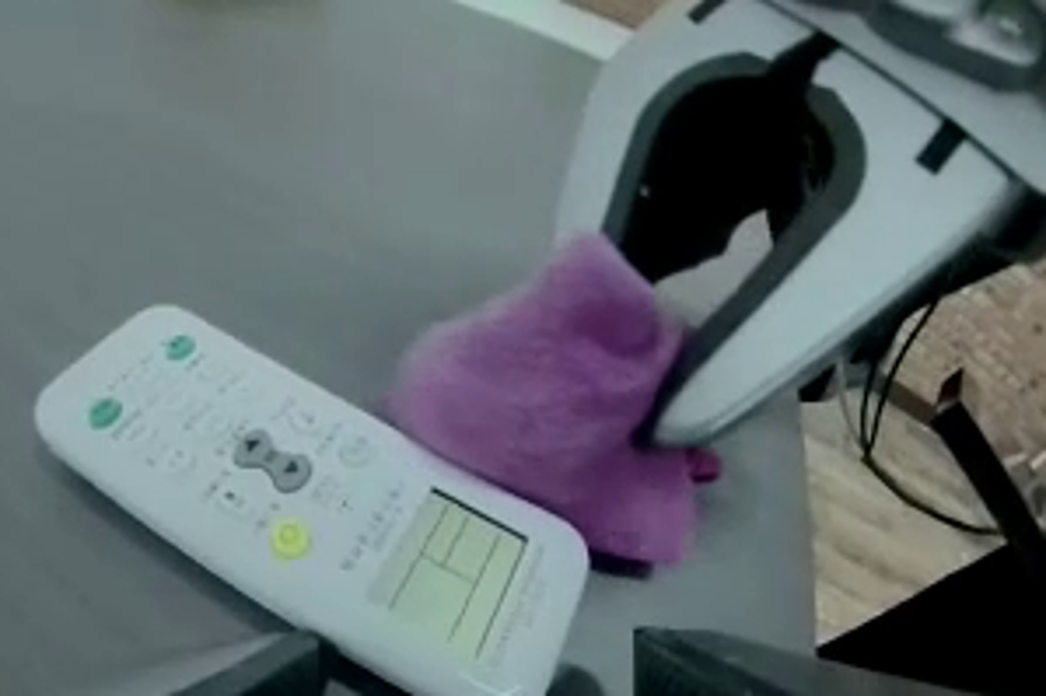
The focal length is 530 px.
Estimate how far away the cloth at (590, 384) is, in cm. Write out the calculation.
Real span ≈ 5.1 cm
Opposite edges: (519, 493), (654, 289)
Span in pixels = √((654 − 519)² + (493 − 289)²) = 245 px
Depth = focal length × real span / span in pixels = 530 × 5.1 / 245 = 11.0 cm
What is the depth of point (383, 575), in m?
0.10
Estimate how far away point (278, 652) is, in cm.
7.2
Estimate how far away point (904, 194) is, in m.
0.09
